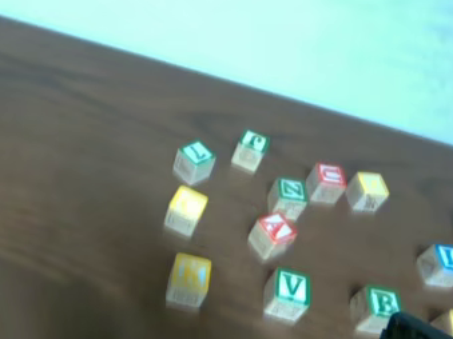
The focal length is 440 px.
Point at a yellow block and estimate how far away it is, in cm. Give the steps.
Location: (187, 204)
Edge pixels: (174, 195), (204, 210)
Span in the image = √((204 − 174)² + (210 − 195)²) = 34 px
Physical span ≈ 3.1 cm
Depth = focal length × physical span / span in the image = 440 × 3.1 / 34 = 40.1 cm
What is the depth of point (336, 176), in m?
0.461
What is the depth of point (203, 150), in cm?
45.2
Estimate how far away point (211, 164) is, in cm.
45.6
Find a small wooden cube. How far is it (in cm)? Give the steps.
Location: (197, 158)
Edge pixels: (179, 148), (208, 177)
Span in the image = √((208 − 179)² + (177 − 148)²) = 41 px
Physical span ≈ 4.3 cm
Depth = focal length × physical span / span in the image = 440 × 4.3 / 41 = 46.1 cm
